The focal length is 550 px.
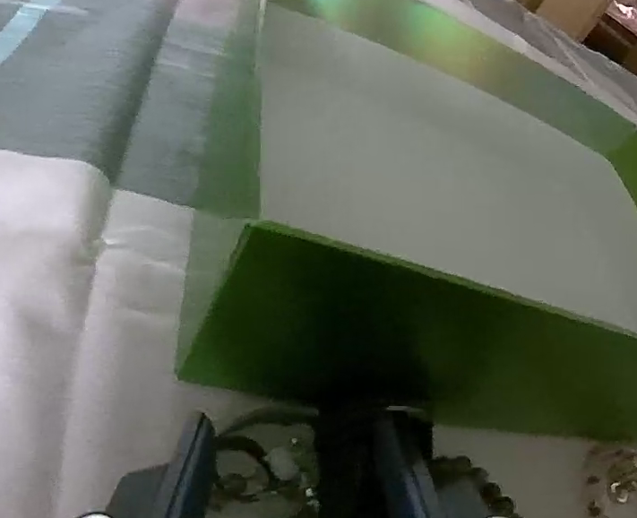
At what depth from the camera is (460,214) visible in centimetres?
27.6

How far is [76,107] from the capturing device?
0.217 metres

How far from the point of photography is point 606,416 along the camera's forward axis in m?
0.204

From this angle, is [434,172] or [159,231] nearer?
[159,231]

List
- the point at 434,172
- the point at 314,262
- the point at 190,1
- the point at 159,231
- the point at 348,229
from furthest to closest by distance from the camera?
the point at 190,1 > the point at 434,172 > the point at 348,229 > the point at 159,231 > the point at 314,262

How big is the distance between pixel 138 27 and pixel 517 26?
1.809 ft

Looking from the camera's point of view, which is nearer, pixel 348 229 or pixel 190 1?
pixel 348 229

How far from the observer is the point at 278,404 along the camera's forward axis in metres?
0.172

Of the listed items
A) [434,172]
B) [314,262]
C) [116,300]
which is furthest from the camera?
[434,172]

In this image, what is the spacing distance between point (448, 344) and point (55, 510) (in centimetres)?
11.7

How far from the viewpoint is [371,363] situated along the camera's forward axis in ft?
0.513

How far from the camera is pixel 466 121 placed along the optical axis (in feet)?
1.090

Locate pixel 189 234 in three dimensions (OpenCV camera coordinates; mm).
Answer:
(-48, -9, 202)

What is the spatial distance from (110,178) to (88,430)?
0.101 m

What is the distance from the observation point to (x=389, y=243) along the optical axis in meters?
0.236

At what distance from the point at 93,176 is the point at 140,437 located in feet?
0.338

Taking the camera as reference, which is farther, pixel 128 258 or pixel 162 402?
pixel 128 258

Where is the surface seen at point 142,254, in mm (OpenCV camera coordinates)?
(-61, -2, 187)

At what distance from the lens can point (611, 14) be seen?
389.2 centimetres

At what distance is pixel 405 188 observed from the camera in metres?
0.268

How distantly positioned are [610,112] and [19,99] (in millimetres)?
346

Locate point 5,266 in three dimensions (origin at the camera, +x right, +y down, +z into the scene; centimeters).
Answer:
(-10.2, 0.2, 15.9)
